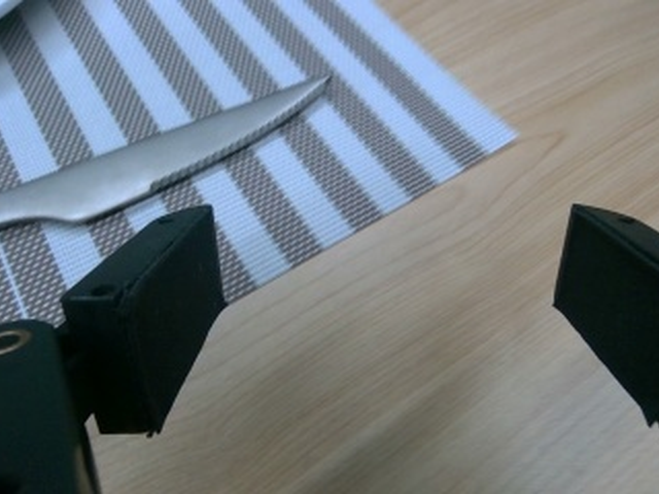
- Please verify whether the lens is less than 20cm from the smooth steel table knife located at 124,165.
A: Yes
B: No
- A
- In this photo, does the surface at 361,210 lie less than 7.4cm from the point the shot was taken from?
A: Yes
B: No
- B
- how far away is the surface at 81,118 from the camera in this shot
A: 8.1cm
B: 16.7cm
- B
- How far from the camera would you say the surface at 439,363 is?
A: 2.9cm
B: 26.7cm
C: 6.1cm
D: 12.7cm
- D
